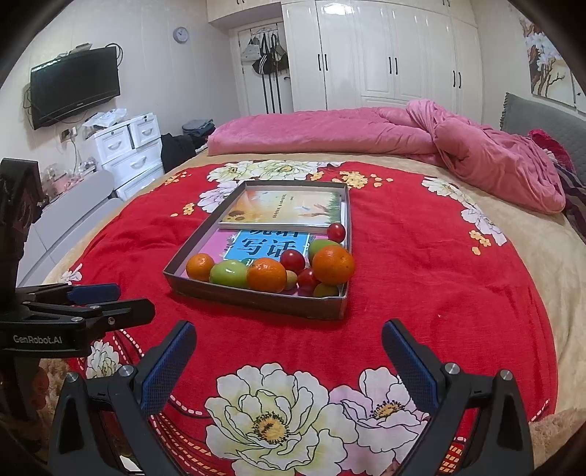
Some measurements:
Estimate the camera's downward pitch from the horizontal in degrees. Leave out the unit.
37
